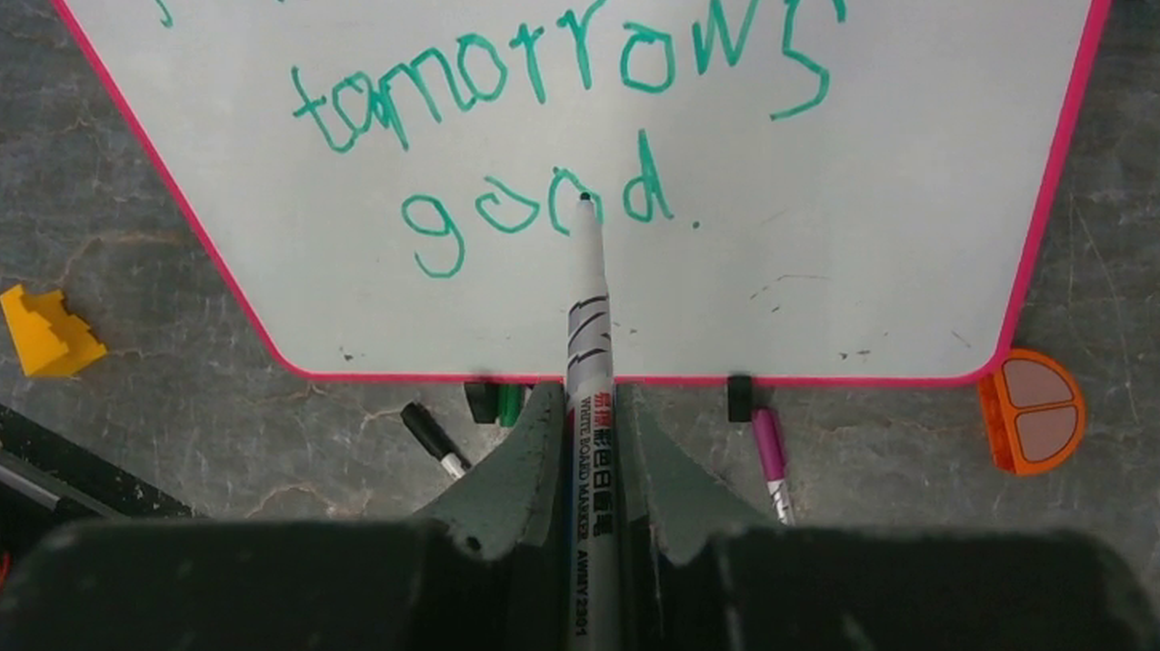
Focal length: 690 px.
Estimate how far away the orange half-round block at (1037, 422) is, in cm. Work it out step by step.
Real size ≈ 6.1 cm
Edges: (1019, 350), (1049, 469)
Size in the image = √((1049 − 1019)² + (469 − 350)²) = 123 px
Distance from the camera = focal length × real size ÷ size in the image = 690 × 6.1 ÷ 123 = 34.2 cm
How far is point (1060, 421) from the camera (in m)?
0.34
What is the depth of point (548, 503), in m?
0.09
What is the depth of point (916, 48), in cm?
25.4
